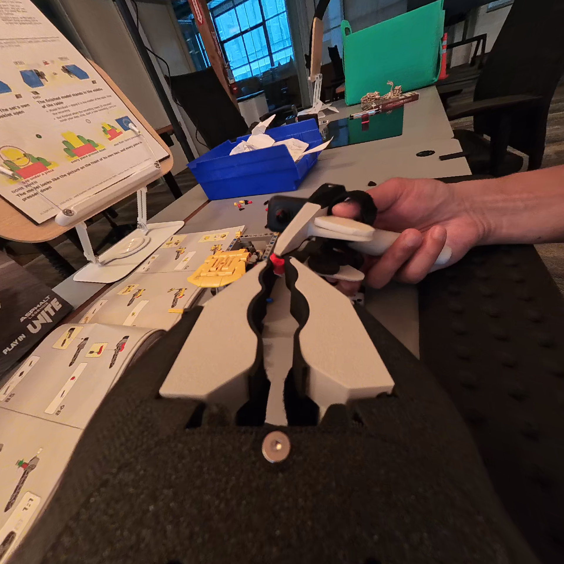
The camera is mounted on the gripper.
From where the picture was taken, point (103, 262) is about 511 mm away.
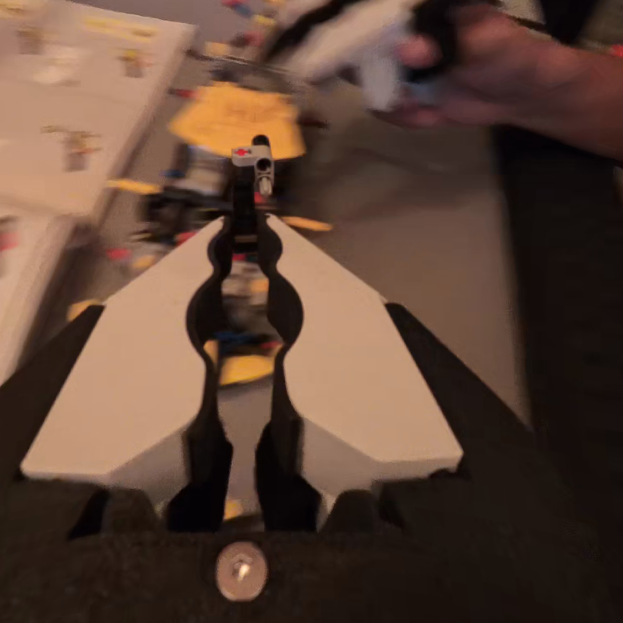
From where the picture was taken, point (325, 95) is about 381 mm away.
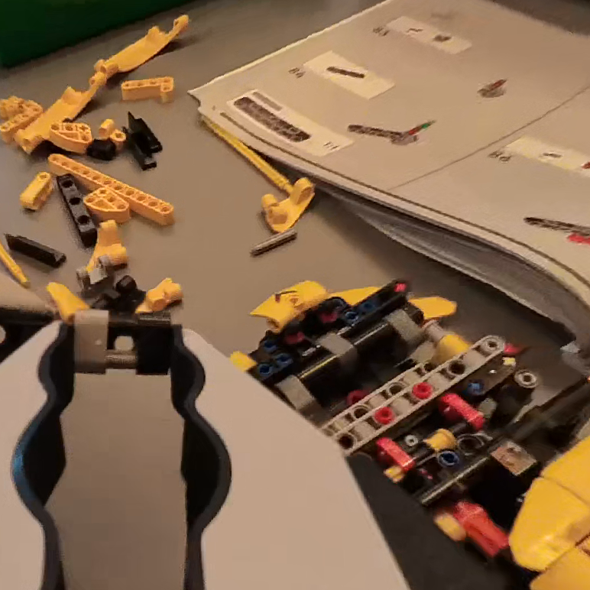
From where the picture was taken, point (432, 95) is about 383 mm away.
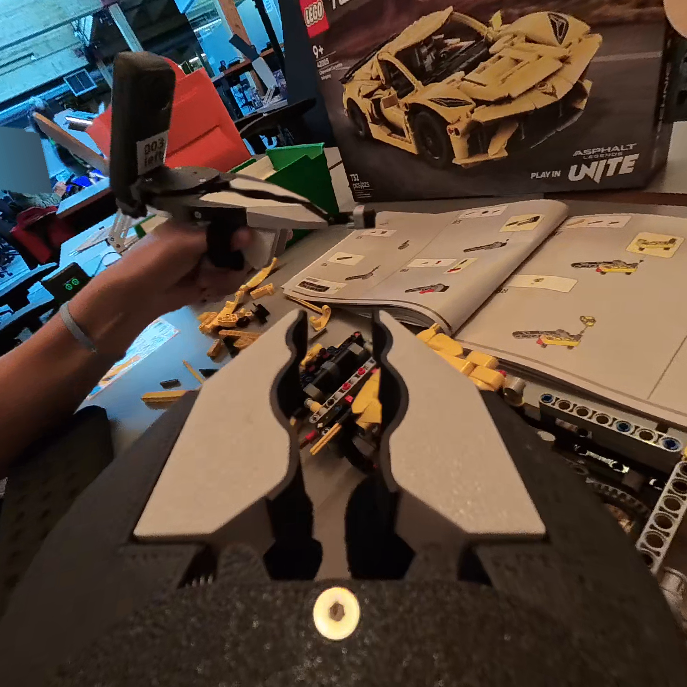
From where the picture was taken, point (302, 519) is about 230 mm away.
